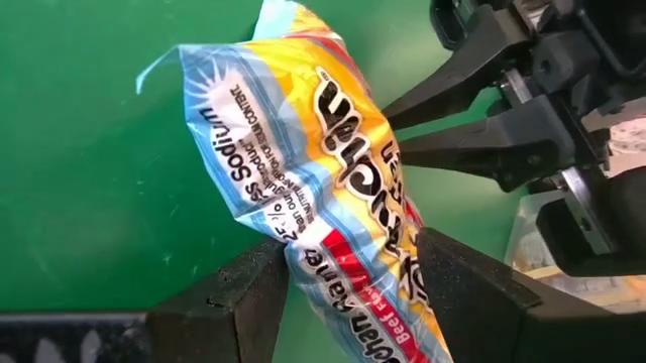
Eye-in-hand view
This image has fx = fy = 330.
How far is the Beef Flavor packet @ (333, 202) from me, looking through this camera in meters? Answer in a sentence.
Seen from the camera, the Beef Flavor packet @ (333, 202) lies at a depth of 0.103 m.
Compute the depth of the spot at (109, 71) in camera coordinates. Use meters. Answer in a sentence.
The camera sees the spot at (109, 71) at a depth of 0.098 m.
I'm trying to figure out how much farther back the spot at (584, 211) is than the spot at (111, 123). Any idea in meters? Answer in a sentence.
The distance from the camera to the spot at (584, 211) exceeds that to the spot at (111, 123) by 0.062 m.
Length of the straight line joining the spot at (492, 340) and the Beef Flavor packet @ (333, 202) in meters? Answer in a sentence.
Between the spot at (492, 340) and the Beef Flavor packet @ (333, 202), the distance is 0.055 m.
Which is at less depth: the spot at (45, 48) or the spot at (408, 39)? Answer in a sentence.
Between the spot at (45, 48) and the spot at (408, 39), the one more in the foreground is the spot at (45, 48).
Length of the straight line joining the spot at (584, 211) and the spot at (408, 39) in meters? Answer in a sentence.
distance from the spot at (584, 211) to the spot at (408, 39) is roughly 0.164 m
